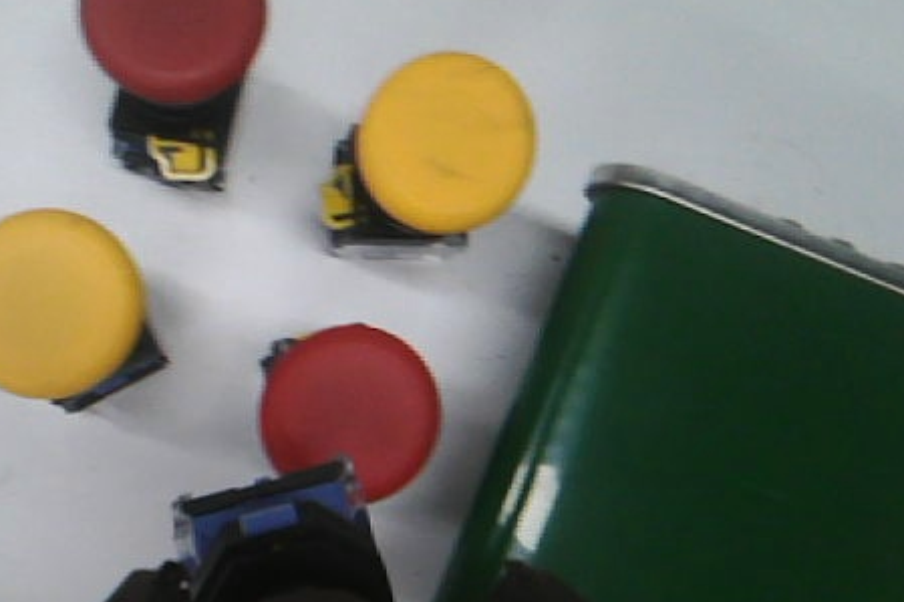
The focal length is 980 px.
1. In normalised coordinates running from -1 at the left edge to +1 at the right edge, is the red button at x=174, y=35's horizontal coordinate positive or negative?
Negative.
2. If this shot were displayed unmirrored, unlike a selfie preview, is the red button at x=174, y=35 on the left or right of the yellow button at x=447, y=129?
Left.
